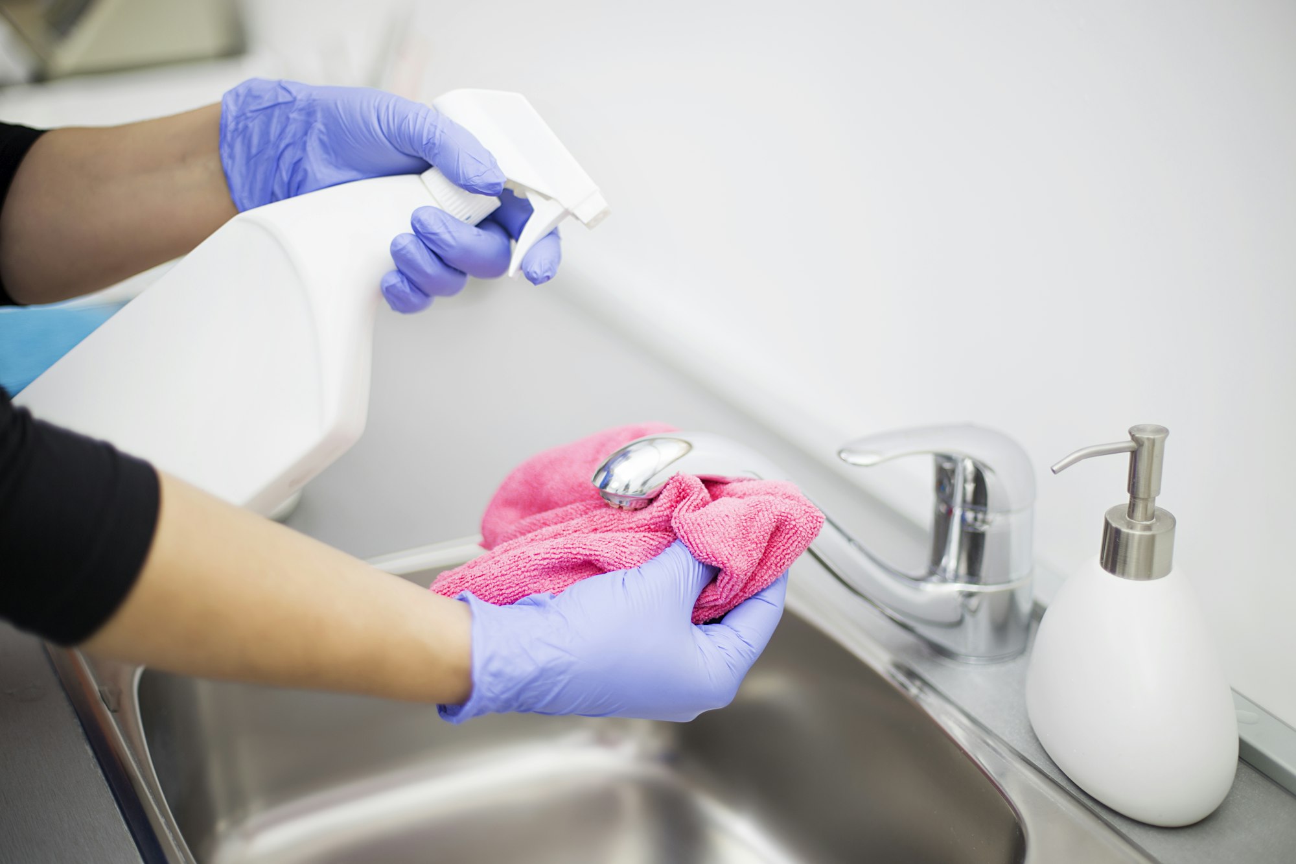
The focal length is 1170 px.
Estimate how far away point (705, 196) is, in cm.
80.6
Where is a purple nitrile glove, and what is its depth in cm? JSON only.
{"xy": [365, 148], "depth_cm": 64.4}
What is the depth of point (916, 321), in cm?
69.5
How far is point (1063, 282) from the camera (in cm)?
61.5
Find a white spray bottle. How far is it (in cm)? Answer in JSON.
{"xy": [285, 318], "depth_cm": 54.5}
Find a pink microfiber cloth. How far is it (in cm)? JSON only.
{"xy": [606, 540], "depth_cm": 50.6}
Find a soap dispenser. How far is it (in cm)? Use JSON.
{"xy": [1135, 665], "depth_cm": 48.0}
